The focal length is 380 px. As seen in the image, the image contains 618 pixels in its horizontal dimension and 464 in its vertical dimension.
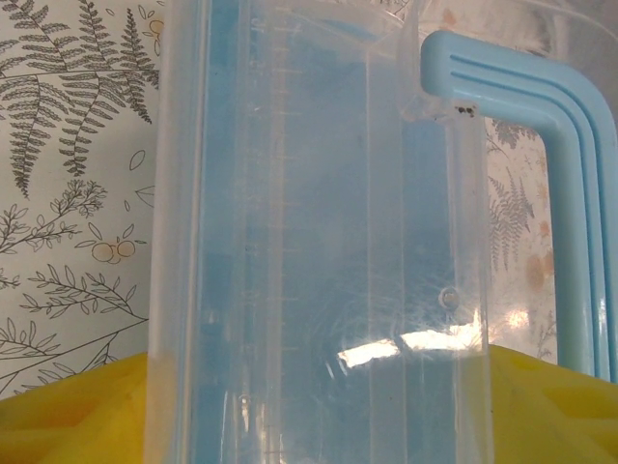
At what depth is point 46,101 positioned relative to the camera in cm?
17.4

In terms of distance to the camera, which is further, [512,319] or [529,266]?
[529,266]

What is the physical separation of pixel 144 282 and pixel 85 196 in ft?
0.164

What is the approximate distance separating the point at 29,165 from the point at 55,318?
0.070 meters

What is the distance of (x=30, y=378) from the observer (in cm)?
16.2

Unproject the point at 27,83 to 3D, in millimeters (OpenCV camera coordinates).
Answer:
(-131, -68, 171)

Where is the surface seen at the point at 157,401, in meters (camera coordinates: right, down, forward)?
(-0.036, 0.039, 0.086)

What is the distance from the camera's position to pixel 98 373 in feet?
0.263

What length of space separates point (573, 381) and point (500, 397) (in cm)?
1.4

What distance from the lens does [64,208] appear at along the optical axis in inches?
6.86

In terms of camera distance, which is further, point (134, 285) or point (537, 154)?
point (537, 154)

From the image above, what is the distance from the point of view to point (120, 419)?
2.79 inches

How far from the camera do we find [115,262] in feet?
0.604

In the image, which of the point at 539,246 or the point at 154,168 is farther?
the point at 539,246

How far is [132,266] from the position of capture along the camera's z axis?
7.41 inches

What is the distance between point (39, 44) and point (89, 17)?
2.8 centimetres

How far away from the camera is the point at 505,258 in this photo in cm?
37.8
